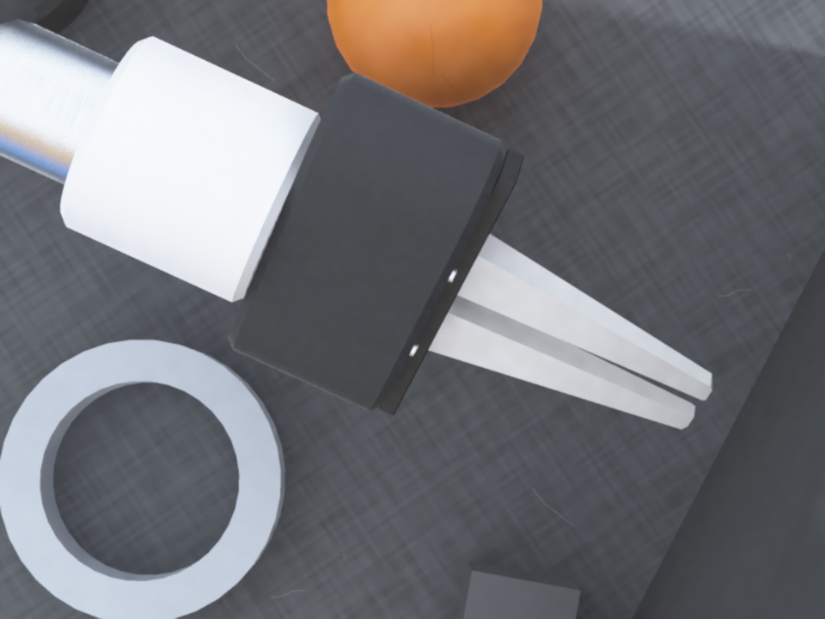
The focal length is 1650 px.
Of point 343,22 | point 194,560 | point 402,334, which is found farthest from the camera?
point 194,560

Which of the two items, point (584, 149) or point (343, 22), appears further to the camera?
point (584, 149)

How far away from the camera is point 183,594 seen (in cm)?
62.6

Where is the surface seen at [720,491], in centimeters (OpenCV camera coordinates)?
(11.5, 6.8, 61.3)

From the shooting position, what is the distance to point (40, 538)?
2.057 feet

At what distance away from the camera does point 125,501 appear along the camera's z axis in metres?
0.652

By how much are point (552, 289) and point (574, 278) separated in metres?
0.109

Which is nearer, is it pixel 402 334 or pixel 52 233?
pixel 402 334

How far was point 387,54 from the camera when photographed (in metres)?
0.601

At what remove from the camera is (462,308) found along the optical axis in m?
0.563

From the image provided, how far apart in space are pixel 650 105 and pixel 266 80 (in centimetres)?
15.5

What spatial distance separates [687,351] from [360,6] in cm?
18.9

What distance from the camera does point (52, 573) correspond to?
62.6cm

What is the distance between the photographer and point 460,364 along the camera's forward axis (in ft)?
2.153

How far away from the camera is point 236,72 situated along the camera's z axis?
66.3cm

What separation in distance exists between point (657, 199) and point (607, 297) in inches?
1.75

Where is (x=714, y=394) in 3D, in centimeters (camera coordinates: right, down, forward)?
(12.0, 3.4, 65.6)

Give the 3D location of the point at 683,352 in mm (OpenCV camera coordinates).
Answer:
(108, 17, 657)

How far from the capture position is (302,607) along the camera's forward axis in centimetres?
65.0

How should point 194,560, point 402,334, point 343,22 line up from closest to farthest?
point 402,334 → point 343,22 → point 194,560

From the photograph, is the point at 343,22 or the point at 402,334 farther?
the point at 343,22

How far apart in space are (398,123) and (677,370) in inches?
5.04

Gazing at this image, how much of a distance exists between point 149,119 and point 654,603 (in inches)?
10.45
